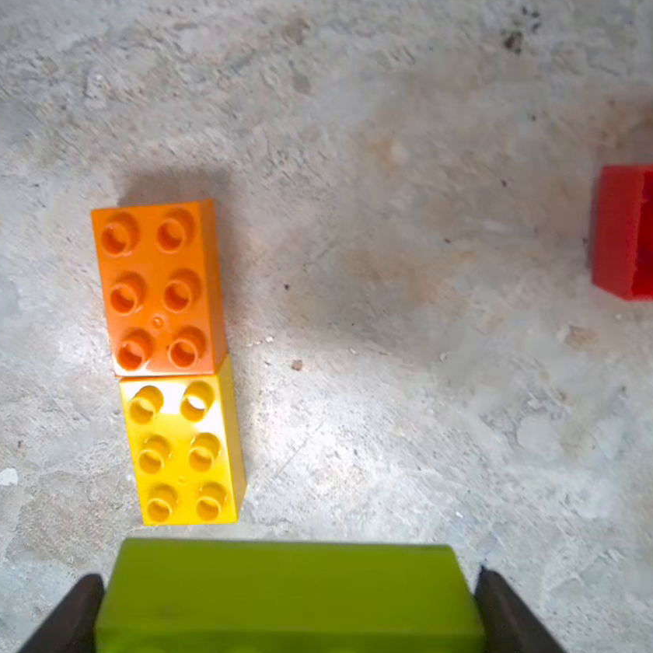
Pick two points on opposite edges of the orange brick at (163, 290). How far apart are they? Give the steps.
Physical size ≈ 3.4 cm
Edges: (103, 296), (220, 285)
Size in pixels = √((220 − 103)² + (296 − 285)²) = 118 px
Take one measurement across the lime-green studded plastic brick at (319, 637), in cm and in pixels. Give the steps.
Physical size ≈ 5.9 cm
Edges: (96, 637), (483, 637)
Size in pixels = 483 − 96 = 387 px
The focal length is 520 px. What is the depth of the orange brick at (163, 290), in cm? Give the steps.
Depth = focal length × physical size ÷ size in pixels = 520 × 3.4 ÷ 118 = 15.0 cm
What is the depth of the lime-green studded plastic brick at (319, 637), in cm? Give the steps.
Depth = focal length × physical size ÷ size in pixels = 520 × 5.9 ÷ 387 = 7.9 cm
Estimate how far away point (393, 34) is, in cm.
15.3
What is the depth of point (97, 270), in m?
0.177
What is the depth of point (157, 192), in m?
0.170
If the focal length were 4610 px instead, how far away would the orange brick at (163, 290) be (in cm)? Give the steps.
Depth = focal length × physical size ÷ size in pixels = 4610 × 3.4 ÷ 118 = 132.8 cm
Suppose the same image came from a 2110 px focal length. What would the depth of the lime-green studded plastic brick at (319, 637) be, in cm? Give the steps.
Depth = focal length × physical size ÷ size in pixels = 2110 × 5.9 ÷ 387 = 32.2 cm
